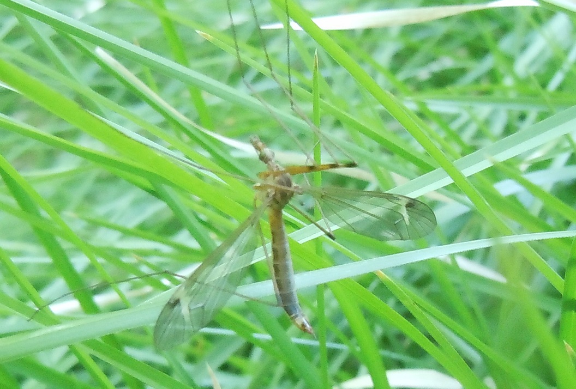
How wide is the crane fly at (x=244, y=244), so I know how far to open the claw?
Approximately 1.2 in.
